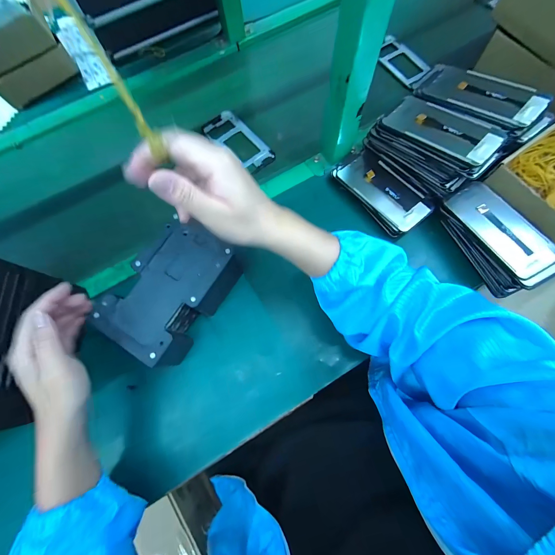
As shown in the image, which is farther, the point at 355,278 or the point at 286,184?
the point at 286,184

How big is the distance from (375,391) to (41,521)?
1.262 ft

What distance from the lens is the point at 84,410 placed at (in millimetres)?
294

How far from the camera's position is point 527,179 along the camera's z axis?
0.387 metres

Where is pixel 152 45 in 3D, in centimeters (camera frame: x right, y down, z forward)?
(-28.7, -53.1, 60.7)

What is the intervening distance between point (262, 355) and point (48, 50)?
28.80 inches

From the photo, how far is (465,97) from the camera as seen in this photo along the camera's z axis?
39.6 centimetres

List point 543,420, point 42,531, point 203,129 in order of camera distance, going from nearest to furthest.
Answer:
1. point 543,420
2. point 42,531
3. point 203,129

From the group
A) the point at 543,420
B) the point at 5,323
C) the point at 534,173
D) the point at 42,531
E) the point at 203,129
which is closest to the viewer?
the point at 543,420

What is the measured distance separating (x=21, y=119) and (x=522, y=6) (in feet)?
3.126

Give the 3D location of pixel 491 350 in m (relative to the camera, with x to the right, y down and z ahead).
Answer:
(0.199, 0.068, 0.246)

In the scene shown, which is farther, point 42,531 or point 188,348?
point 188,348

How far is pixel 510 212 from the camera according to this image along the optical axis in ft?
1.279

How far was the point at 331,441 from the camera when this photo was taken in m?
0.422

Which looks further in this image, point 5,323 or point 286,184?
point 286,184

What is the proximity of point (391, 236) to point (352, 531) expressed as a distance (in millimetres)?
386

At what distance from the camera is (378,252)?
0.933ft

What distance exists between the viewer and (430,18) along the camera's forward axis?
0.766 metres

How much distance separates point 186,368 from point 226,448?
4.89 inches

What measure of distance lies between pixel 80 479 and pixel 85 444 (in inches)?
1.30

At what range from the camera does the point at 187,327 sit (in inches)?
16.01

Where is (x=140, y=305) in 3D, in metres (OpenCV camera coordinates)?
(-0.178, 0.036, 0.346)

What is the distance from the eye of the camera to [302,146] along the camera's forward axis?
51.9 cm
